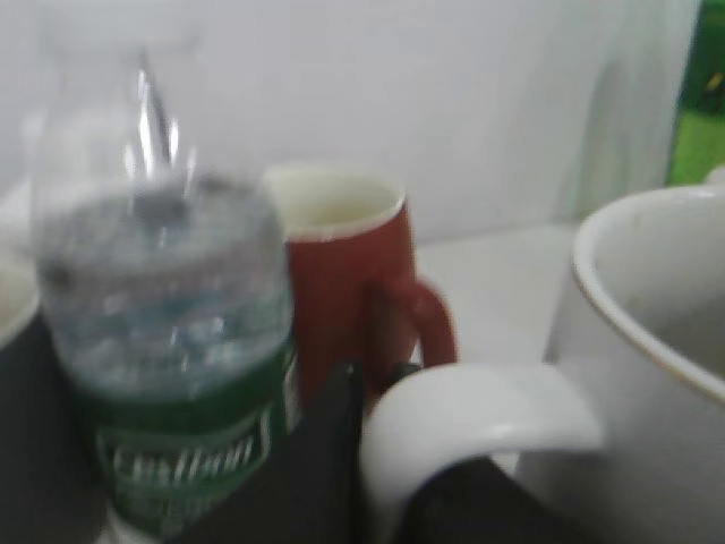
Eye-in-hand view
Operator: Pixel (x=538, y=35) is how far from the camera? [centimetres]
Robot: 33.3 cm
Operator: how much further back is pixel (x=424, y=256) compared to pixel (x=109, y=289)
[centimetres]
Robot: 22.8 cm
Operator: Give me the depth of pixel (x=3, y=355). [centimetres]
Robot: 13.7 cm
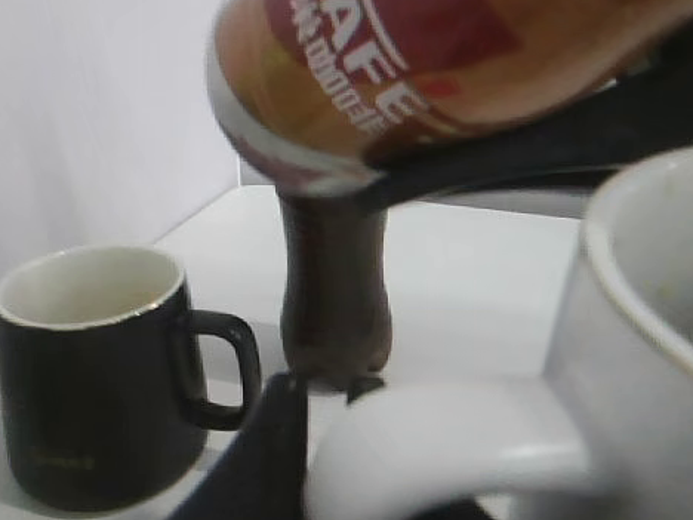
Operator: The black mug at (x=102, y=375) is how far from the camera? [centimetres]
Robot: 28.9 cm
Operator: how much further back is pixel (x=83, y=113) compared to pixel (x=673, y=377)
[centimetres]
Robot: 39.2 cm
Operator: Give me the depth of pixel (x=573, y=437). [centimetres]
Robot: 7.8 cm
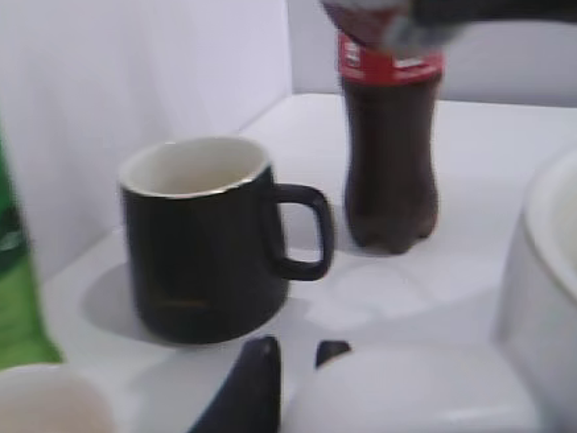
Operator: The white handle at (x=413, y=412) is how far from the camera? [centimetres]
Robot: 7.2 cm
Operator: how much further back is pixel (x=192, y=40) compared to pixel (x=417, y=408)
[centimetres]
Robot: 45.5 cm
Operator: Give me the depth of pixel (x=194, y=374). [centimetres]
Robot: 32.6 cm
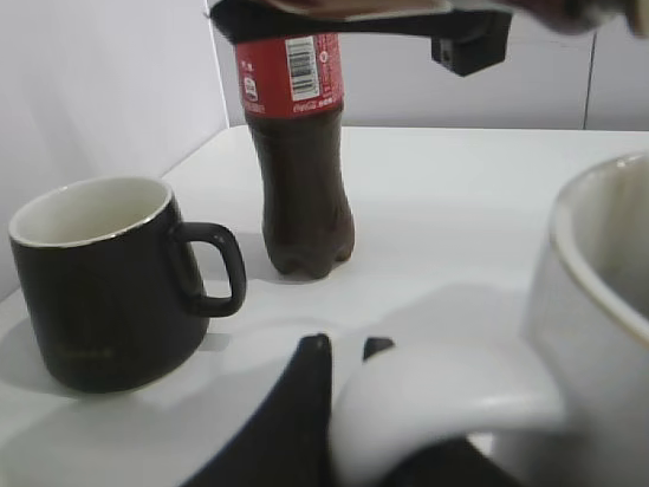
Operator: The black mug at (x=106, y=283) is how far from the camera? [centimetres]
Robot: 28.1 cm
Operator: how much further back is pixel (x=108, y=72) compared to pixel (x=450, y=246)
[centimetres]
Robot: 7.0 cm
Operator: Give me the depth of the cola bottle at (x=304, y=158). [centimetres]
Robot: 33.9 cm
